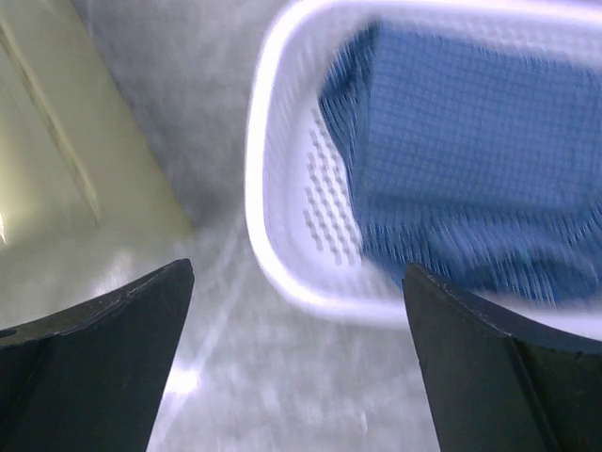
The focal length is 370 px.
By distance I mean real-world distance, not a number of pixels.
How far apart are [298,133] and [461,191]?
0.494 feet

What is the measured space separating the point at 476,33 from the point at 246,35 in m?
0.206

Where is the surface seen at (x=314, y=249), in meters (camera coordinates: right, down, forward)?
(0.006, 0.022, 0.334)

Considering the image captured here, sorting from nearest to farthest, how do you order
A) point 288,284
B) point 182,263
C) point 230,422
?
1. point 182,263
2. point 288,284
3. point 230,422

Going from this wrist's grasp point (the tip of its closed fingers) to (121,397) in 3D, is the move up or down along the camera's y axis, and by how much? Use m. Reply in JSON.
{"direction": "down", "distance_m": 0.027}

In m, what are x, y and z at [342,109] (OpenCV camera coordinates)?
(0.031, -0.104, 0.335)

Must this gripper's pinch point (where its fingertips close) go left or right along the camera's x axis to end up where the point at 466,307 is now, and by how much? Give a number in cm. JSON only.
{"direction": "right", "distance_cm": 4.6}

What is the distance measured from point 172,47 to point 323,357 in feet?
1.056

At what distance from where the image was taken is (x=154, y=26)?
35.1cm

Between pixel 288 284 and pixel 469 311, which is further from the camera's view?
pixel 288 284

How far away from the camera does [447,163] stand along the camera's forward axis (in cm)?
29.7

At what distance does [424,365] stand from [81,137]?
0.631 feet

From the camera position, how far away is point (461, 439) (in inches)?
3.66

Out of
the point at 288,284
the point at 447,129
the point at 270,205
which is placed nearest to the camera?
the point at 288,284

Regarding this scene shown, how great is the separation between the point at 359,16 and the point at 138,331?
0.281m

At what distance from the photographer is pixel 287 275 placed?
0.248 metres

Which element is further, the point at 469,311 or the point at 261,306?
the point at 261,306

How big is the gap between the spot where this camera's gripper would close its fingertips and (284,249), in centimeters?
14.1

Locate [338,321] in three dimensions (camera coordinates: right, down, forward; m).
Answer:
(0.027, 0.088, 0.336)

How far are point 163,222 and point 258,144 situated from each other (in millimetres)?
89

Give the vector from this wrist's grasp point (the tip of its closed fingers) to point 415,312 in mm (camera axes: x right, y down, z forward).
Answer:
(44, 13, -16)

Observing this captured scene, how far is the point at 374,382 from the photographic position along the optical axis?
0.332m

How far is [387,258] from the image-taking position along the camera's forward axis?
0.318 metres

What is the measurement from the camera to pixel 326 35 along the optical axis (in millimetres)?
299

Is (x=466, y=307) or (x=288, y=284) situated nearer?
(x=466, y=307)

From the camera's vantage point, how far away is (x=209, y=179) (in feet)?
1.120

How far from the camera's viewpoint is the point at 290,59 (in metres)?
0.284
